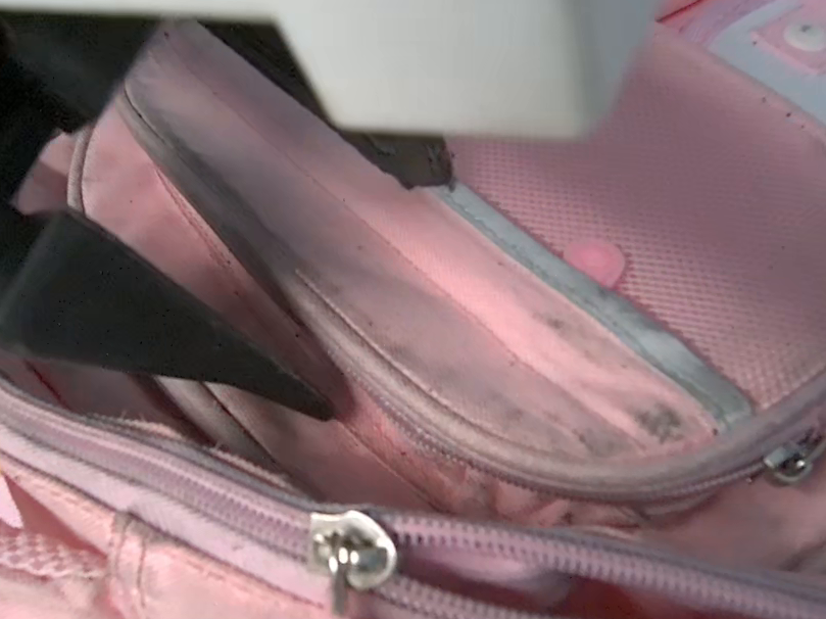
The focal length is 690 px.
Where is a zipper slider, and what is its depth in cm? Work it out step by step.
Pixel: (355, 554)
Endpoints: (315, 571), (387, 532)
Size in pixels = √((387 - 315)² + (571 - 532)²) = 82 px
Actual size ≈ 1.1 cm
Distance = focal length × actual size / size in pixels = 690 × 1.1 / 82 = 9.3 cm
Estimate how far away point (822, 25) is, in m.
0.207
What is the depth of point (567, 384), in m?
0.137
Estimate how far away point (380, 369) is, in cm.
13.9
